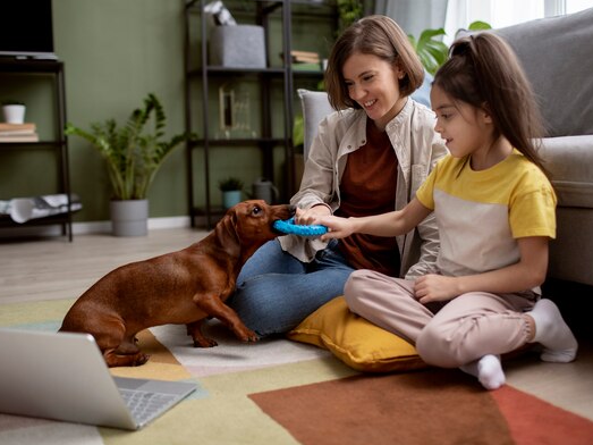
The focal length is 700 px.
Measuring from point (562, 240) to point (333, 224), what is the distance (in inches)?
21.8

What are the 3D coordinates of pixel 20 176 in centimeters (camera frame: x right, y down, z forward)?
(-165, -27, 422)

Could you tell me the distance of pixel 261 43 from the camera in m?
4.38

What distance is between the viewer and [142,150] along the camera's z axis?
4.29 m

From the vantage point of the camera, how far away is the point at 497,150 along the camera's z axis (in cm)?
155

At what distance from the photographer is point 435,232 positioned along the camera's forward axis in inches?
69.9

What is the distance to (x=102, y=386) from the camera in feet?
3.80

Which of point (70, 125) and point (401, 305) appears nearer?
point (401, 305)

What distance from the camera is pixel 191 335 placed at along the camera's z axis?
181 cm

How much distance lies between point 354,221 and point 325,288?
21cm

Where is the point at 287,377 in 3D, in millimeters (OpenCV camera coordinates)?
(-19, 332, 1504)

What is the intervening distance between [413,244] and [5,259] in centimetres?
234

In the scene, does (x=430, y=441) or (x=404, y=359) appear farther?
(x=404, y=359)

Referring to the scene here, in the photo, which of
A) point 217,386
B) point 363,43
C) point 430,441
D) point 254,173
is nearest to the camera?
point 430,441

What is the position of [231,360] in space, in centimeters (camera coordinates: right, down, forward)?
(-15, 32, 165)

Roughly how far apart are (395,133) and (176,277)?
0.68 meters

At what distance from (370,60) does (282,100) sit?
3077 mm

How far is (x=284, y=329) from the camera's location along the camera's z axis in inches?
70.3

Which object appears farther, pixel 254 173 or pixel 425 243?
pixel 254 173

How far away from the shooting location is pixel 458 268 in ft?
5.17

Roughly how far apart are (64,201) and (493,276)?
311 centimetres

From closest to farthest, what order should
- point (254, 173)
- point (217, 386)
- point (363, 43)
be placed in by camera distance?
point (217, 386) < point (363, 43) < point (254, 173)

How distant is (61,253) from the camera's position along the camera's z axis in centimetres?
354
